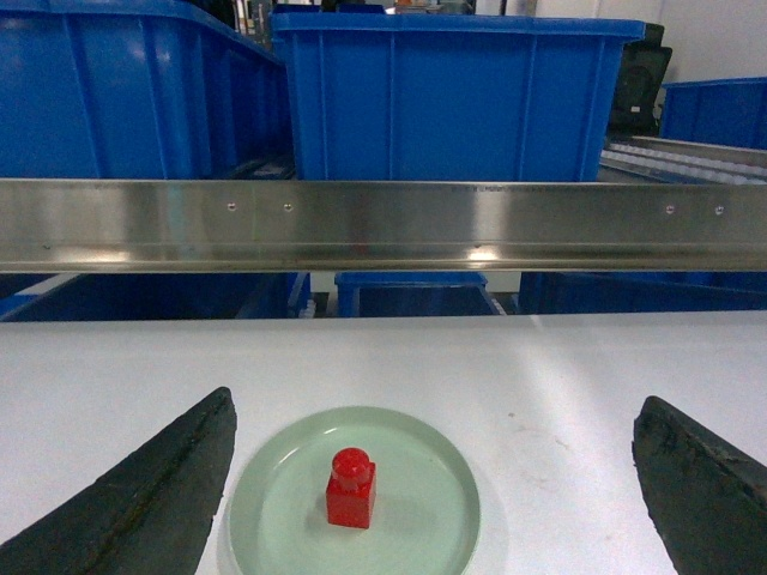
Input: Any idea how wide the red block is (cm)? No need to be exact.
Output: 3
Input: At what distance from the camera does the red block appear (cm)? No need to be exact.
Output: 33
